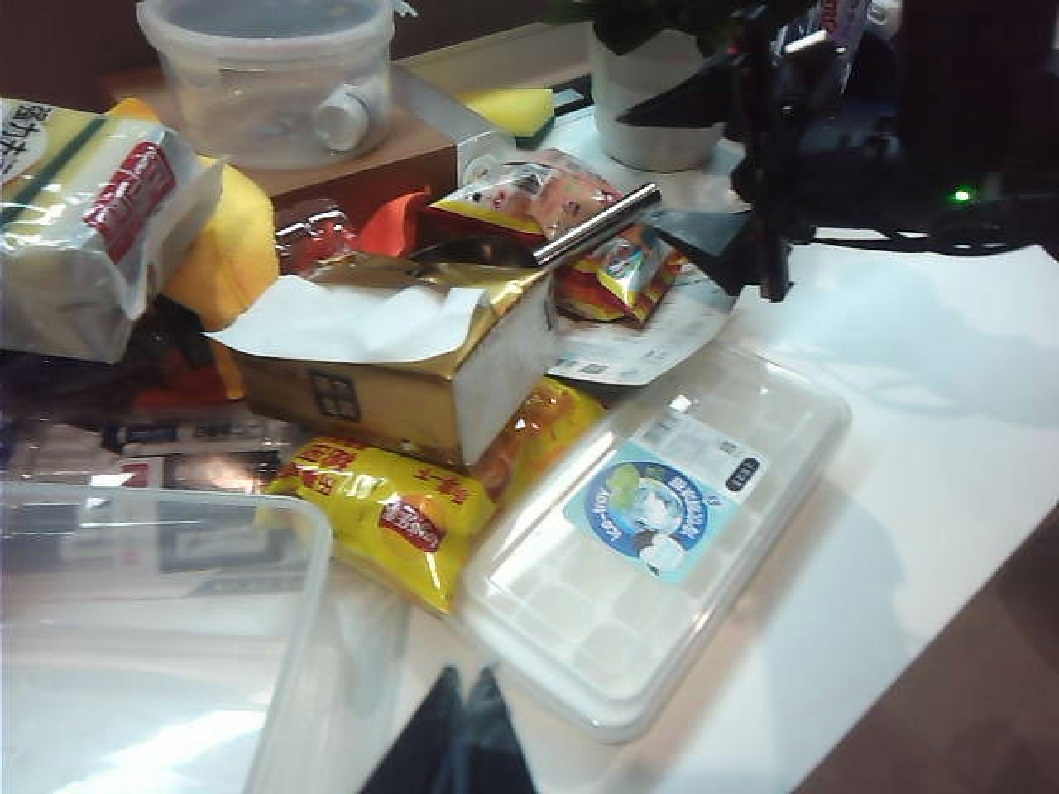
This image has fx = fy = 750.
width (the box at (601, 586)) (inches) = 4
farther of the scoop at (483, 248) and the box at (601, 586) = scoop
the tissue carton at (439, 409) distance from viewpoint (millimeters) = 331
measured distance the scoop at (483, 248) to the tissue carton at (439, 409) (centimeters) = 22
